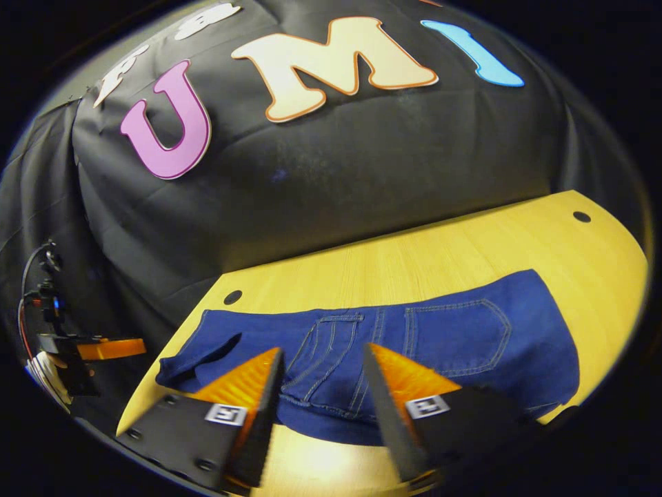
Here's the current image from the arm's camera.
Point (414, 301) vs point (447, 375), which is nearer the lens?
point (447, 375)
how far between point (144, 317) and point (414, 301)
In cm, please.
103.8 cm
How distant is point (447, 375) from point (176, 132)? In cm, please.
66.3 cm
Can you tell me which is farther away, point (155, 250) or point (144, 317)?
point (144, 317)
